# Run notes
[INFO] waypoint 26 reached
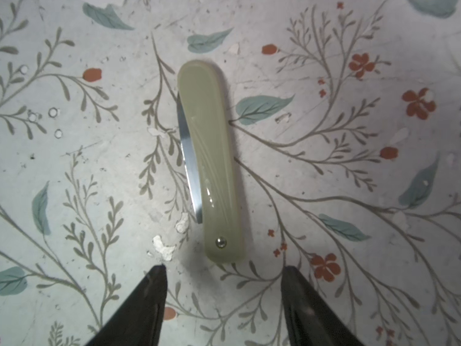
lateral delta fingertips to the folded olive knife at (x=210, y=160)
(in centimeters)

0.8 cm left.

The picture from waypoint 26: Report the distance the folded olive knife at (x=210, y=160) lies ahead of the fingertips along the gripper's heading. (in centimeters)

Approx. 3.6 cm.

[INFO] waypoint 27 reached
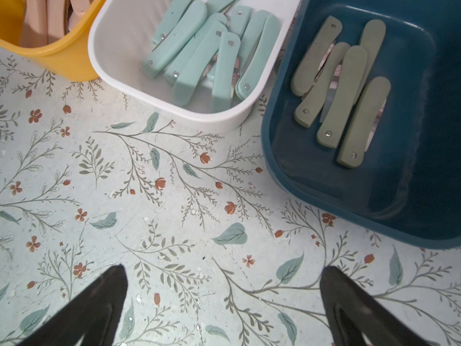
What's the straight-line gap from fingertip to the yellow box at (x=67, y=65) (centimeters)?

Approx. 24.6 cm.

